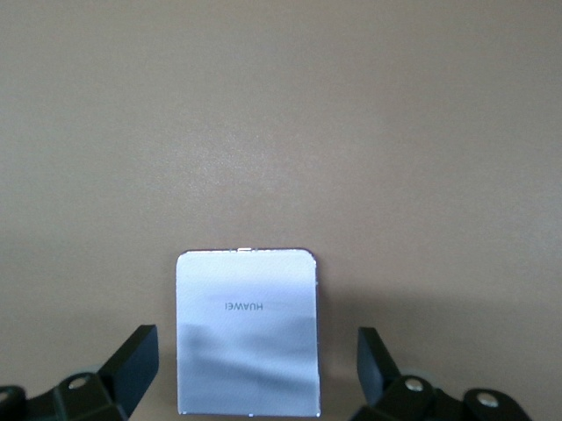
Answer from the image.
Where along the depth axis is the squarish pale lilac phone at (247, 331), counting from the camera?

About 17.6 centimetres

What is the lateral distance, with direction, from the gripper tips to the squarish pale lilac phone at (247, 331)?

Left 0.8 centimetres

